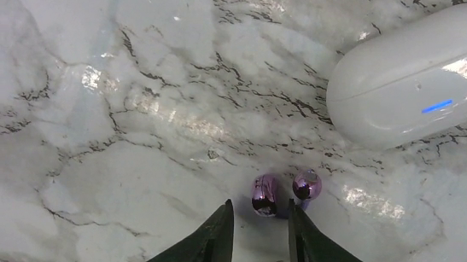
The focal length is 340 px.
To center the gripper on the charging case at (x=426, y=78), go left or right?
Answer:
Right
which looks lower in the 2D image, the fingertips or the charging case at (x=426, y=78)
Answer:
The fingertips
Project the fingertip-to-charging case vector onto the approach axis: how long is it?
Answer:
~1.1 cm
